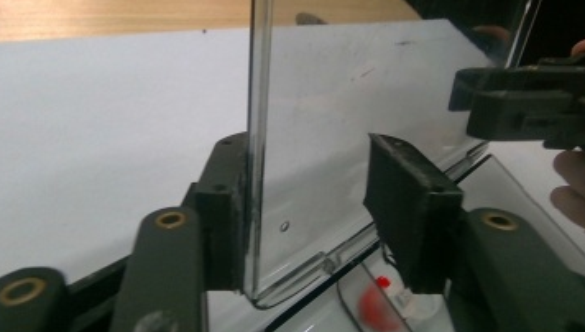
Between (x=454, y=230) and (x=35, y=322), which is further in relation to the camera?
(x=454, y=230)

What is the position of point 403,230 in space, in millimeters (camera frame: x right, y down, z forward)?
(26, 15, 87)

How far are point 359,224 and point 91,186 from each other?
4.09 inches

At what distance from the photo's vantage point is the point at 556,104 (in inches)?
6.60

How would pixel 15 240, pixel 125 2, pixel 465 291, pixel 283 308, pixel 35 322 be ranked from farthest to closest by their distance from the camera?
pixel 125 2 → pixel 283 308 → pixel 15 240 → pixel 465 291 → pixel 35 322

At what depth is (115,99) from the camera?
163 mm

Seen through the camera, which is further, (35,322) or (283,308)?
(283,308)

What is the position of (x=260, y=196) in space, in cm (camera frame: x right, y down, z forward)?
(-0.8, 0.8, 8.9)

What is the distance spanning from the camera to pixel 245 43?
0.24m

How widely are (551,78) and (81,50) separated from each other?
0.804 ft

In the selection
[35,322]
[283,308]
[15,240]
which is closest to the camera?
[35,322]

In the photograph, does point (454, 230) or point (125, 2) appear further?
point (125, 2)

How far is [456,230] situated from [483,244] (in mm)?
11

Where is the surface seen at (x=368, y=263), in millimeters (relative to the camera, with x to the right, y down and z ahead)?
(37, 48, 179)

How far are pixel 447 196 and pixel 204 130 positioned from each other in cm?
13.0

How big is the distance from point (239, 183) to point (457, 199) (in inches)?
1.86

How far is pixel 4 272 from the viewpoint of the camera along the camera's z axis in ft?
0.35

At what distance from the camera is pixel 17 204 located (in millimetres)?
119

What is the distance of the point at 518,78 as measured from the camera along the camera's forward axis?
0.20 metres

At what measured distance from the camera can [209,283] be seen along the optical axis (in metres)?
0.08

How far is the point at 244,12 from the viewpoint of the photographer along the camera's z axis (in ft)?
0.99

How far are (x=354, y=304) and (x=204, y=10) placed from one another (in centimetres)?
23.9

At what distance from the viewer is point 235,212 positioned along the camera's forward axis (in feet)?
0.26
